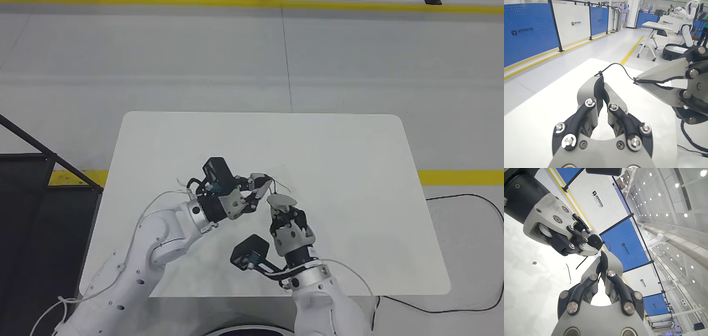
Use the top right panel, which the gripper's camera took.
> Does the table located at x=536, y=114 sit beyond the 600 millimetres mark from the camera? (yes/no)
No.
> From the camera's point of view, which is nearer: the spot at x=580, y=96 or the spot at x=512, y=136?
The spot at x=580, y=96.
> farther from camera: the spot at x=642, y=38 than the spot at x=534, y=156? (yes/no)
Yes.
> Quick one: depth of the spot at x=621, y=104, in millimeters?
92 millimetres.
